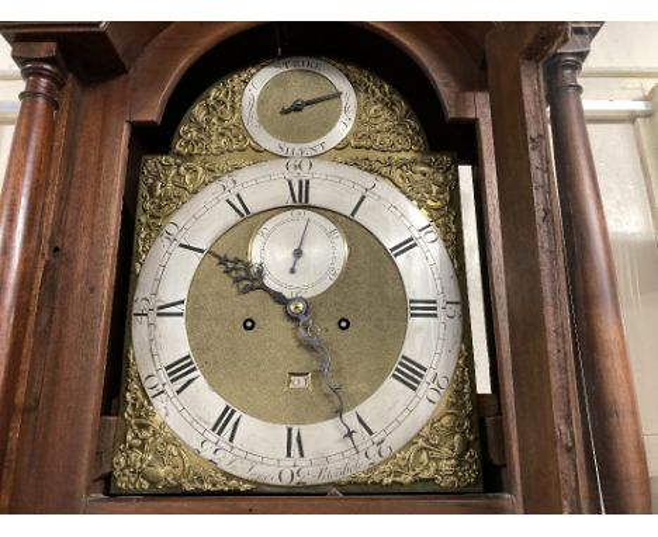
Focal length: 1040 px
**For the hour hand at x=246, y=276 and the turned wooden column at x=596, y=298, whose distance to the camera is larger?**
The more distant is the hour hand.

**What's the depth of the brass clock dial at x=284, y=349 in this frame? Answer in m.**
It's about 0.941 metres away.

**At what distance from the camera does the subsidiary seconds dial at x=300, y=252 appear? Answer in m.**
The depth is 0.974 metres.

**What is the distance between the turned wooden column at x=596, y=298 and the subsidiary seconds dial at x=300, y=252, measured point to point? Answer in m.**
Approximately 0.285 metres.

**What's the distance from my viewpoint to the surface at x=142, y=439? Answer in m.**
Looks like 0.914 metres.

**what depth is the surface at x=132, y=28 at
Answer in m.**
Looks like 0.957 metres.

